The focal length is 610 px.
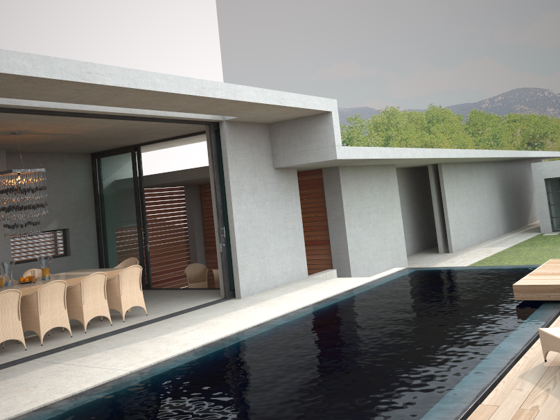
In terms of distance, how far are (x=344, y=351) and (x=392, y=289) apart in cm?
391

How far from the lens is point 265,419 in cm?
510

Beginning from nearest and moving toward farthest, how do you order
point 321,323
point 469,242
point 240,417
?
point 240,417 < point 321,323 < point 469,242

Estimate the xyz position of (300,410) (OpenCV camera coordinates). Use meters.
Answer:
(0.16, 1.62, 5.21)

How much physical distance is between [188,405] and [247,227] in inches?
242

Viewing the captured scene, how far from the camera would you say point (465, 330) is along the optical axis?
24.0 feet

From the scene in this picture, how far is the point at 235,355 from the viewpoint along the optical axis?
727 centimetres

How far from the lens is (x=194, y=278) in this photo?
15931mm

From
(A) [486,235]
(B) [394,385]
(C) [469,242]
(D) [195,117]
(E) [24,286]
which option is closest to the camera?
(B) [394,385]

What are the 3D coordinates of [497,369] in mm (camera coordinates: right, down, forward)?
(1963, 1418, 5749)

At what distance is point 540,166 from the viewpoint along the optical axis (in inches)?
959

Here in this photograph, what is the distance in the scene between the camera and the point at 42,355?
8219 millimetres

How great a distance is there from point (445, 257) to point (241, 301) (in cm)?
1025

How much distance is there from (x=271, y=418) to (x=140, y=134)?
8.15 metres

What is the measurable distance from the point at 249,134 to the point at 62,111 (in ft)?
13.6

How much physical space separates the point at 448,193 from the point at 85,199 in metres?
12.0

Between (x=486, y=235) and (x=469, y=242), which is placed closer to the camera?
(x=469, y=242)

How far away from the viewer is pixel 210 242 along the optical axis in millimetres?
17632

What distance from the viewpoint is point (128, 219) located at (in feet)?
46.1

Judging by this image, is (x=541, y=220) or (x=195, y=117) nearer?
(x=195, y=117)

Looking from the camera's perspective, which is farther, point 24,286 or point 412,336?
point 24,286

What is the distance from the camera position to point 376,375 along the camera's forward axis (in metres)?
5.95

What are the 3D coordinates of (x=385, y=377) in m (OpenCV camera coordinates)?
(0.96, 1.52, 5.86)
